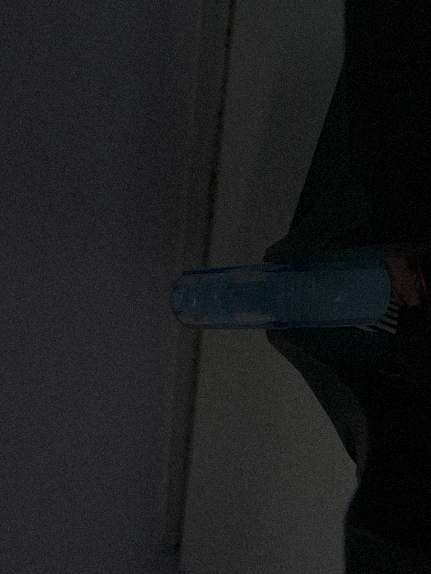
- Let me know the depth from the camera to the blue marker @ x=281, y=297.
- about 13.4 centimetres
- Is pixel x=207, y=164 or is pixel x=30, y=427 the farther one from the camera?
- pixel x=207, y=164
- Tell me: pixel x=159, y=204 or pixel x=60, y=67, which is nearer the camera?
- pixel x=60, y=67
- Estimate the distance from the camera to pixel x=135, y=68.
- about 29.9 centimetres
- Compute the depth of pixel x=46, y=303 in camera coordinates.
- about 29.8 centimetres
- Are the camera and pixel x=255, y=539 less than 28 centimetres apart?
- no
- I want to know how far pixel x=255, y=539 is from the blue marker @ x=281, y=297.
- about 50.2 centimetres
